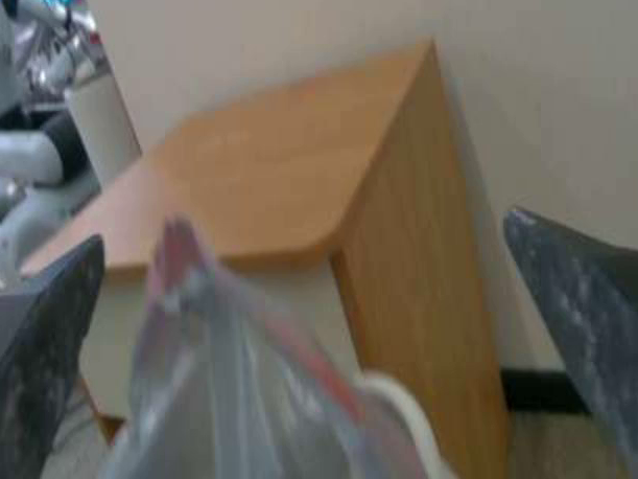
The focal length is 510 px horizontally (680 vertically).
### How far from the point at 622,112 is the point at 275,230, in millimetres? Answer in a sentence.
The distance separating the point at 275,230 and the point at 622,112 is roughly 418 mm.

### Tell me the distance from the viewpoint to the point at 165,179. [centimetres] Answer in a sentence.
The camera sees the point at 165,179 at a depth of 57.9 cm.

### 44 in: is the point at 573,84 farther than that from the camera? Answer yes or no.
no

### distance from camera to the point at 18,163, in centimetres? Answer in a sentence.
In camera coordinates, the point at 18,163 has a depth of 167.5 cm.

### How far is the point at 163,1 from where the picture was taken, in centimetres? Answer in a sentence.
Looking through the camera, the point at 163,1 is about 72.3 cm away.

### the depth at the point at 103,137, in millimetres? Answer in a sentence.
The point at 103,137 is at a depth of 1226 mm.

